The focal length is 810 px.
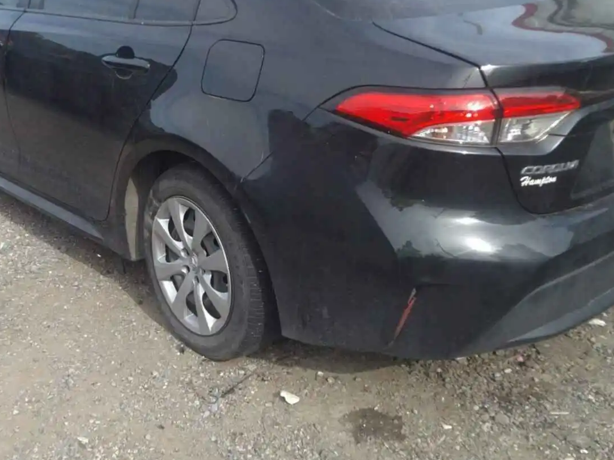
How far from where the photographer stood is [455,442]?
8.85 ft

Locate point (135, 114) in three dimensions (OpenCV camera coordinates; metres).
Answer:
(-0.64, -0.43, 2.96)

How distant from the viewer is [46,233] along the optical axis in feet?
13.7

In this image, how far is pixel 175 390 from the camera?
2.93 m

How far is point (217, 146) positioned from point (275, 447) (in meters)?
0.99

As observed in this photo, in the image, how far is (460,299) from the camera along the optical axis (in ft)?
7.74

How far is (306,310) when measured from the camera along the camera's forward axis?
262cm

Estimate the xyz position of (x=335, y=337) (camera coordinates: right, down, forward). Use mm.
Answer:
(91, 341, 2617)

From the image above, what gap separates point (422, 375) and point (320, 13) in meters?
1.37

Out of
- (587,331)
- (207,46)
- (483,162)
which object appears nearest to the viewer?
(483,162)

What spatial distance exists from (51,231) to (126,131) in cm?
140

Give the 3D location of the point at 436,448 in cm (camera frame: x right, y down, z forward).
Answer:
(41, 70, 267)

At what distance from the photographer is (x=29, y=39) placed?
136 inches

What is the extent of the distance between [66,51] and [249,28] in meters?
1.02

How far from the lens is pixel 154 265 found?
3196 millimetres

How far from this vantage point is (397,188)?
2.30 meters

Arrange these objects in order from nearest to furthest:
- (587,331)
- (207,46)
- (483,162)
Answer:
1. (483,162)
2. (207,46)
3. (587,331)

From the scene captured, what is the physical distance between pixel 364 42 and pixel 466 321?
87cm

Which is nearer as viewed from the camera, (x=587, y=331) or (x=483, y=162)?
(x=483, y=162)

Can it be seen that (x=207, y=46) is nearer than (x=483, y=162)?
No

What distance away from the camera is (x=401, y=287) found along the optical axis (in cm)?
237

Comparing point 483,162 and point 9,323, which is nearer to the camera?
point 483,162

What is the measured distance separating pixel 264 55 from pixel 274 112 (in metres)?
0.21
